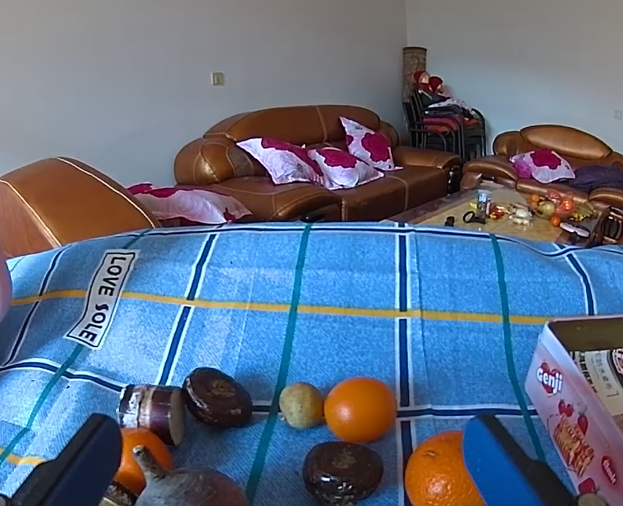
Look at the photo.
(1) Measure the spot at (x=358, y=315) to the blue plaid cloth located at (x=338, y=284), straight line.
Solution: 1.1 inches
(2) Could you estimate how far the blue plaid cloth located at (x=338, y=284) is from the camera?
Solution: 11.8 inches
(3) Distance from camera to the spot at (x=496, y=122): does it exceed 200 inches? Reply YES or NO.
Solution: NO
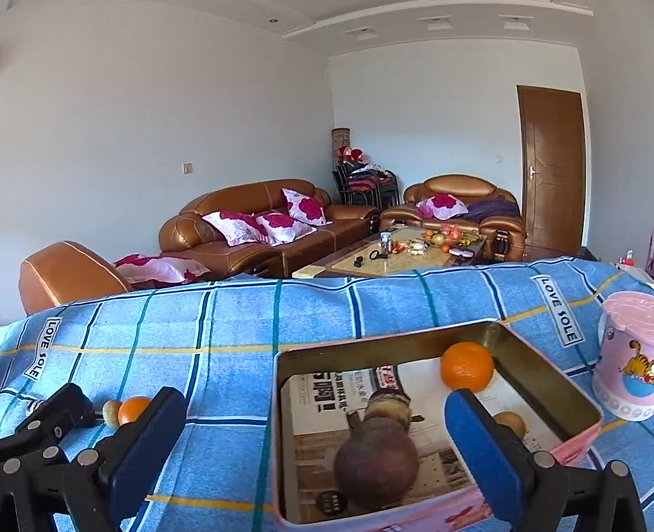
(4) Measure the big dark brown fruit located at (x=377, y=464) to the spot at (x=469, y=206), straight line.
Solution: 137.0 inches
(5) Could you estimate how far the spot at (x=373, y=200) is from the camera?
Solution: 148.3 inches
(6) Distance from camera to the pink tin located at (x=387, y=341): does it exceed 20 inches? Reply YES or NO.
Solution: NO
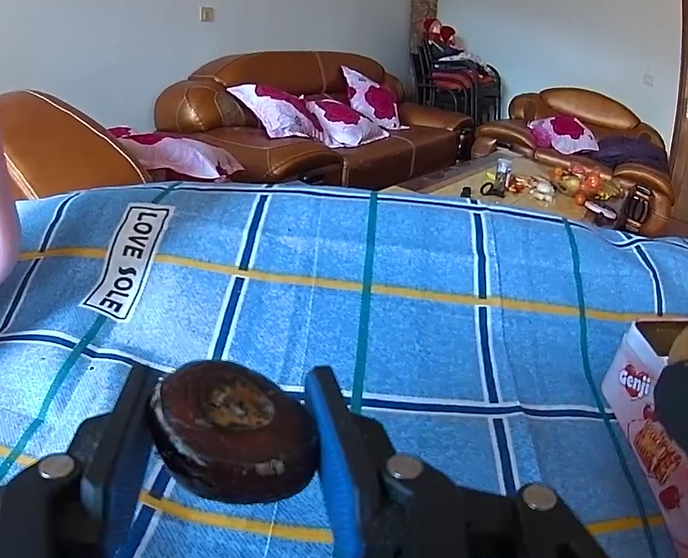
(7) Measure the spot at (x=10, y=241) to the blue checked cloth located at (x=394, y=265), straight line.
Solution: 9.1 inches
(8) Could you estimate how far the blue checked cloth located at (x=394, y=265) is from the camera?
Solution: 11.9 inches
(9) Distance from camera to the spot at (x=272, y=42): does it exceed 300 inches? Reply YES or NO.
Solution: NO
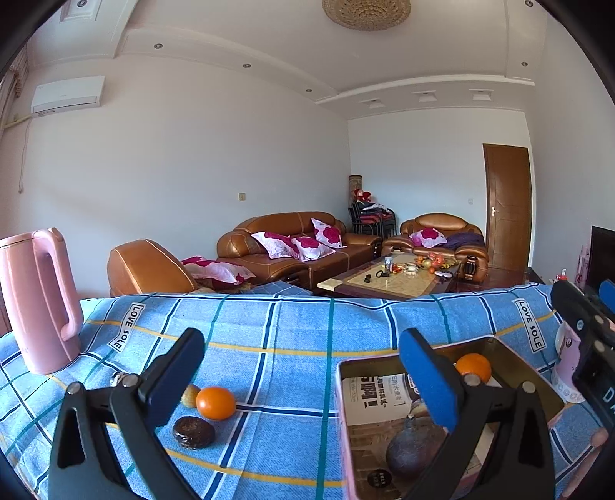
(10) Measure the coffee table located at (x=396, y=277) to the pink paper-lined tray located at (x=339, y=379), straight line.
Solution: 59.2 inches
(11) Could you estimate how far the coffee table located at (x=396, y=277) is from the camera?
Solution: 60.9 inches
(12) Distance from camera to the dark wrinkled fruit located at (x=193, y=432): does it exceed 2.4 inches? Reply YES or NO.
Solution: YES
